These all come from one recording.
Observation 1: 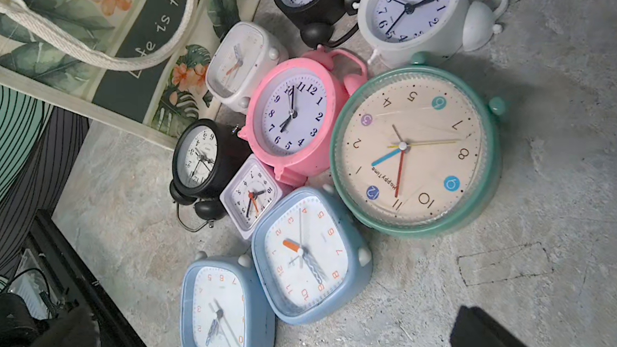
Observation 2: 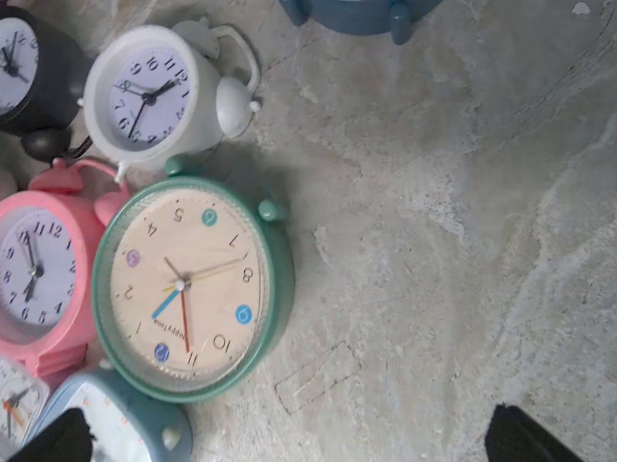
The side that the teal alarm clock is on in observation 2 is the left.
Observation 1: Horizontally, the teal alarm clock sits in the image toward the right.
